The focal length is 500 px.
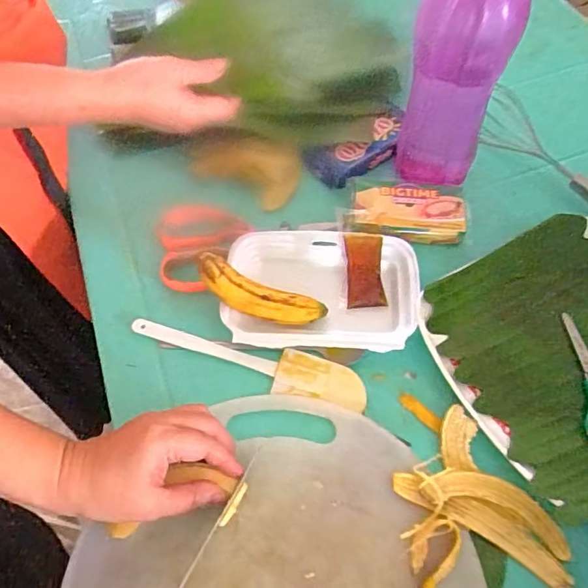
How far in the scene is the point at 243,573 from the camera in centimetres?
36.3

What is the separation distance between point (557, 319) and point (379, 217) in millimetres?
195

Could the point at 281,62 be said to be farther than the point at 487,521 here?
Yes

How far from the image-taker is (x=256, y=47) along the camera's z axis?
0.732m

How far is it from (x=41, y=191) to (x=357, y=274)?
359 millimetres

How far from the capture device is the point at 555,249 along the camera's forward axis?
0.498m

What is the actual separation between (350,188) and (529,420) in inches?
11.36

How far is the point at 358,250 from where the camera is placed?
1.646ft

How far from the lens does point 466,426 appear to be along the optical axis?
40.9 cm

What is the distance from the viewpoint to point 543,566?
36.5 centimetres

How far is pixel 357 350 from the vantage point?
455 mm

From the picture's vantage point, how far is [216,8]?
69.6 cm

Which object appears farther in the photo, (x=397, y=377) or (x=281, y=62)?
(x=281, y=62)

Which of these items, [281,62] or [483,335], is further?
[281,62]

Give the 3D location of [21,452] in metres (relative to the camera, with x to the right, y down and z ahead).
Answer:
(-0.179, 0.104, 0.327)

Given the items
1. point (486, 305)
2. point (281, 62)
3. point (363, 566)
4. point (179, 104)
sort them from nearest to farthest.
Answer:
point (363, 566) → point (179, 104) → point (486, 305) → point (281, 62)

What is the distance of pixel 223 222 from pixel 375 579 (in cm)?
36.0

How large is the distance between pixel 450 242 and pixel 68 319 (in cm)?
49.6

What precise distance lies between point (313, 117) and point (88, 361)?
46.9 cm

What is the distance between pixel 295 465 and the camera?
40.4 cm

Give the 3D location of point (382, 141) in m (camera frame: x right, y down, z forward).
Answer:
(0.103, -0.176, 0.573)

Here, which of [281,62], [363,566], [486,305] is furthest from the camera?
[281,62]

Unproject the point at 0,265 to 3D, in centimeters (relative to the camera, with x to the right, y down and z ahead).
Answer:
(-34.9, -3.4, 59.0)
